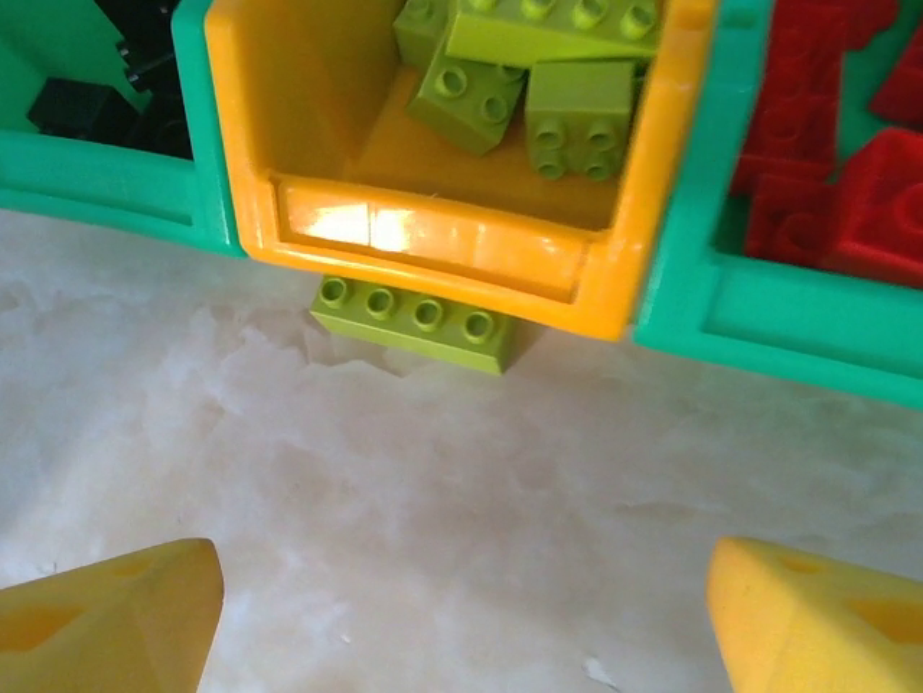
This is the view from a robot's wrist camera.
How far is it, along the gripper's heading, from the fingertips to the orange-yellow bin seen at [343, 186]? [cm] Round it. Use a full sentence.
Along the tool axis, the orange-yellow bin seen at [343, 186] sits beyond the tool tip by 10 cm.

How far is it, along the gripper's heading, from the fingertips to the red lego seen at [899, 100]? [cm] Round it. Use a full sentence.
Along the tool axis, the red lego seen at [899, 100] sits beyond the tool tip by 13 cm.

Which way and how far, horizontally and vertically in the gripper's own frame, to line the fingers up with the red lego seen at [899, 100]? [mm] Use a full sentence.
The gripper should go 138 mm to the right and 67 mm up.

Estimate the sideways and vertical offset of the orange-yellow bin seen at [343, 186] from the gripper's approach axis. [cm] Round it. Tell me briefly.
Shift 3 cm to the left and 4 cm up.

